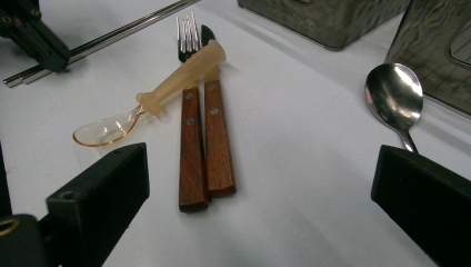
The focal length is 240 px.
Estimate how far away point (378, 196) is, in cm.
8.9
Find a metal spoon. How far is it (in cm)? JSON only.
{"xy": [393, 88], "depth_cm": 16.2}
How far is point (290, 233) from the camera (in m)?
0.12
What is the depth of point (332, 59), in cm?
20.9
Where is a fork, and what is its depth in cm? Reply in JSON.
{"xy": [193, 197], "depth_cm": 13.1}
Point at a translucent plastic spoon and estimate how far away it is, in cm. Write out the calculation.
Pixel: (97, 135)
Opposite edges: (82, 145), (223, 52)
Span in the image = √((223 − 82)² + (145 − 52)²) = 169 px
Real span ≈ 12.5 cm
Distance = focal length × real span ÷ span in the image = 240 × 12.5 ÷ 169 = 17.8 cm
